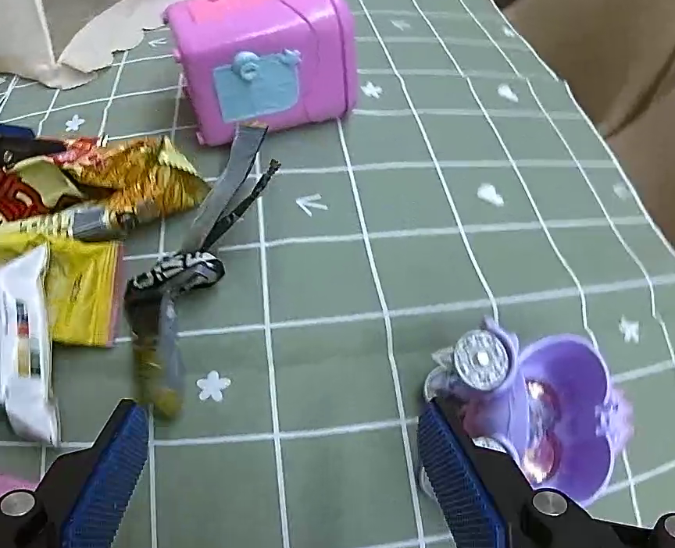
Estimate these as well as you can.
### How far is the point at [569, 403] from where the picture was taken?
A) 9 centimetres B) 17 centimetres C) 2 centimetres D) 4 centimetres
B

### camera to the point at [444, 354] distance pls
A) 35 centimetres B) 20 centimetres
B

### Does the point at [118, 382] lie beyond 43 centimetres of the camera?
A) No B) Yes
A

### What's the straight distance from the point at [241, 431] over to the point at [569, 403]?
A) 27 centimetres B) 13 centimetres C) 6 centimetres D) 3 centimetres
B

